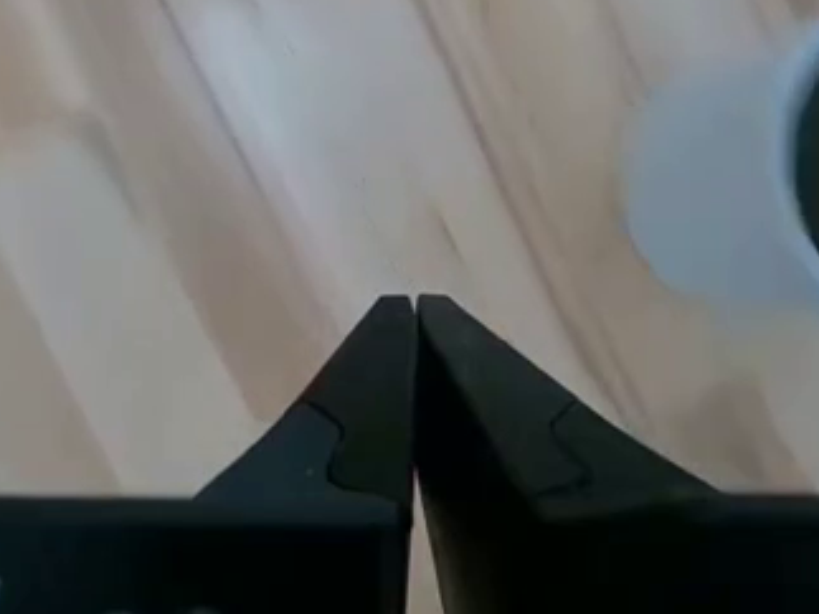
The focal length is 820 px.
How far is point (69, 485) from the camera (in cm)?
24.6
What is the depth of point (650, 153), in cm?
29.0
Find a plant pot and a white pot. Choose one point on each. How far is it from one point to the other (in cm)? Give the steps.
Plant pot: at (772, 222), depth ≈ 23.7 cm
White pot: at (711, 196), depth ≈ 26.0 cm
Gap across the image ≈ 1.0 cm
Depth gap = 26.0 - 23.7 = 2.3 cm
Distance = √(gap across the image² + depth gap²) = √(1.0² + 2.3²) = 2.5 cm
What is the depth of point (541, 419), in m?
0.070
